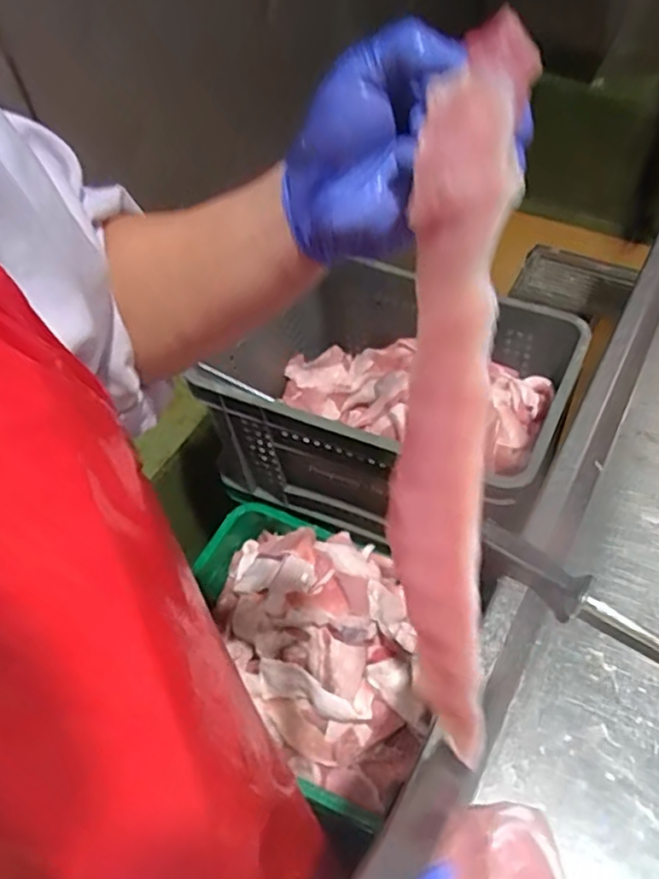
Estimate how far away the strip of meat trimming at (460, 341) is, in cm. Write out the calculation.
Edges: (508, 5), (446, 739)
Physical span ~ 38.7 cm
Span in the image = sqrt((508 - 446)**2 + (739 - 5)**2) = 737 px
Focal length ~ 660 px
Depth = focal length * physical span / span in the image = 660 * 38.7 / 737 = 34.7 cm
